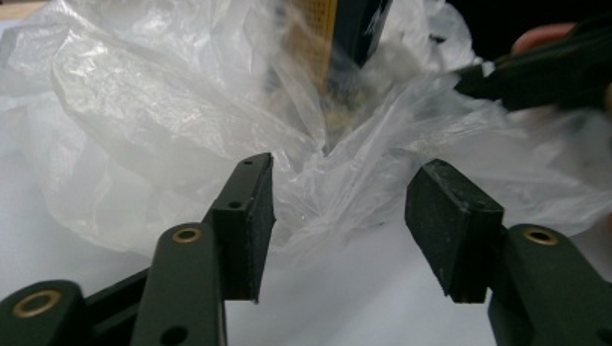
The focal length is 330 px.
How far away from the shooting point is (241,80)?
17.3 centimetres

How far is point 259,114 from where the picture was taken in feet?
0.546

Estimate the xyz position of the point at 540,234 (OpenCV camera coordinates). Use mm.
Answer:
(51, 13, 70)

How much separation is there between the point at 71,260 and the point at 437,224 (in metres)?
0.136

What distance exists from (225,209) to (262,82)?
0.112m

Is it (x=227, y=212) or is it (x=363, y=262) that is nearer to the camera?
(x=227, y=212)

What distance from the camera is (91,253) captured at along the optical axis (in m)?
0.124

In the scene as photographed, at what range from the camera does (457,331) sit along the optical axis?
0.125 meters

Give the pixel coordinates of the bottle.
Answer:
[343, 33]

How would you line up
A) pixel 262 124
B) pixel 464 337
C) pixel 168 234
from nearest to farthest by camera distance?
1. pixel 168 234
2. pixel 464 337
3. pixel 262 124

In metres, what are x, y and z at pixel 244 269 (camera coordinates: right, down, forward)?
(-0.014, 0.022, 0.076)

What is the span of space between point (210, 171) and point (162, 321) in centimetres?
11.5

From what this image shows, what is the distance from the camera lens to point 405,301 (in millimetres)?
132

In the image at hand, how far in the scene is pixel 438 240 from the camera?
0.273 ft

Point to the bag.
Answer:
(176,117)

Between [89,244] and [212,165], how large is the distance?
0.198 ft

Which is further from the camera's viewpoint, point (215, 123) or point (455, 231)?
point (215, 123)

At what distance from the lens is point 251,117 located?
16.7cm

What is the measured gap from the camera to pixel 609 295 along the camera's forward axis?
0.054 meters
